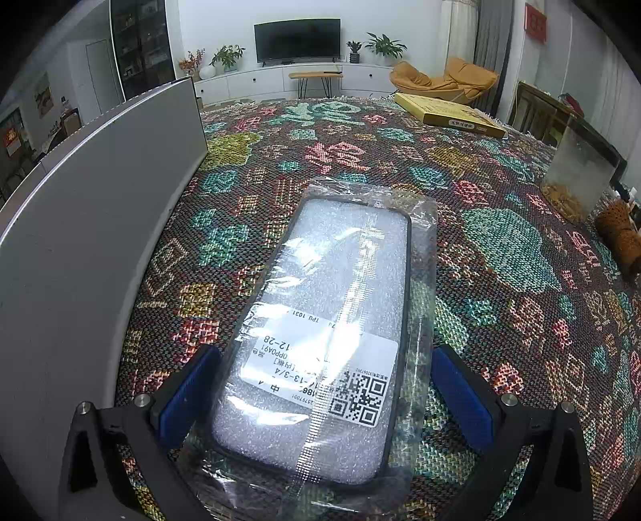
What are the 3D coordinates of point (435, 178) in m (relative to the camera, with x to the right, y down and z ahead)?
(0.106, -0.092, 0.206)

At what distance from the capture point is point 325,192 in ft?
0.569

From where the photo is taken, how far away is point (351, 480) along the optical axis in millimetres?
69

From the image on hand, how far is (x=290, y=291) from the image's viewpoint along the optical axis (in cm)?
11.7

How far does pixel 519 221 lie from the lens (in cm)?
17.1

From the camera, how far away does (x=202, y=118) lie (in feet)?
1.131

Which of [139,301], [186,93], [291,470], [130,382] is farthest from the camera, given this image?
[186,93]

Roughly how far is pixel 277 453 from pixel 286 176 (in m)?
0.198

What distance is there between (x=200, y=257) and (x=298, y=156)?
0.141m

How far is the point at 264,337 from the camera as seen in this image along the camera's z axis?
4.05 inches

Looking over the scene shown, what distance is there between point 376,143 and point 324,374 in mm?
249

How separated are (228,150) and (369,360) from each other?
264 mm

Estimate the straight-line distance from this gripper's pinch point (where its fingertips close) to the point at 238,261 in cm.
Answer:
6.9

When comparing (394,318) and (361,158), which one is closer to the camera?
(394,318)

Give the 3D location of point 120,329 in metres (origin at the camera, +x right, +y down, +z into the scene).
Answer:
(-0.121, 0.032, 0.107)

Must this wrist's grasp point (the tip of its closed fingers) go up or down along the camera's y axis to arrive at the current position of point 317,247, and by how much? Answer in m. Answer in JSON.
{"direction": "up", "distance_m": 0.050}

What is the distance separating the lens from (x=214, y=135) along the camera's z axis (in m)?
0.279

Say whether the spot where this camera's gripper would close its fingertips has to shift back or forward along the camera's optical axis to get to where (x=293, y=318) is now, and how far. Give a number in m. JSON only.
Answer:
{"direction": "back", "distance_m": 0.022}

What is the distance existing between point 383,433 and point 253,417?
0.168 ft

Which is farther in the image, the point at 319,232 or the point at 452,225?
the point at 452,225

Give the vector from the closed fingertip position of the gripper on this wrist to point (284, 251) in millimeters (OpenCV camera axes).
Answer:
(-21, -47, 2)

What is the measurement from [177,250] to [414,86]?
6.460 ft

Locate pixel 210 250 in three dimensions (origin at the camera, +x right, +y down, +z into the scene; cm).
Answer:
(-7.5, -1.6, 15.0)

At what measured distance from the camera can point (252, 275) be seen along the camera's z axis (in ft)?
0.455

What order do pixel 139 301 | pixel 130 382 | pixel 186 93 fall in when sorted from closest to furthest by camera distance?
pixel 130 382
pixel 139 301
pixel 186 93

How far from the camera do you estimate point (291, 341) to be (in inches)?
4.03

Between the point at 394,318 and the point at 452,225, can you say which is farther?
the point at 452,225
